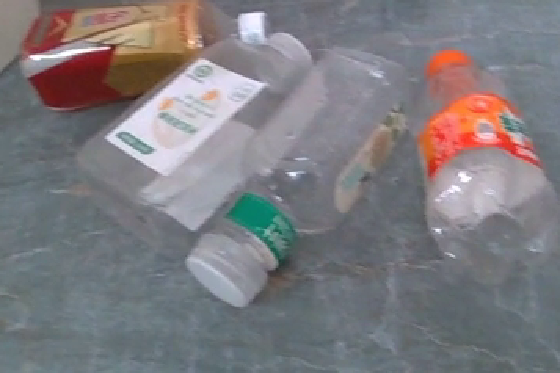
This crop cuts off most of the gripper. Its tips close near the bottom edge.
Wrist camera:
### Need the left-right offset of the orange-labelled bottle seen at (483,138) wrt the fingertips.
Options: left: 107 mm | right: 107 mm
right: 107 mm

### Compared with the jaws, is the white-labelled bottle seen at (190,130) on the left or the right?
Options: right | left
left

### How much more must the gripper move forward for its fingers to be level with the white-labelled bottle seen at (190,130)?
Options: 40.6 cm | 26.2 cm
26.2 cm

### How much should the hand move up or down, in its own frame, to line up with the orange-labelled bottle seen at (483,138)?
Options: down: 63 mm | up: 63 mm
down: 63 mm

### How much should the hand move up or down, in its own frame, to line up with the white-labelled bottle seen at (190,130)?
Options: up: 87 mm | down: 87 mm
down: 87 mm

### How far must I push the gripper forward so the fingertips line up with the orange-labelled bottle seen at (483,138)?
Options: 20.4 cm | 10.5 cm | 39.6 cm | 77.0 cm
20.4 cm

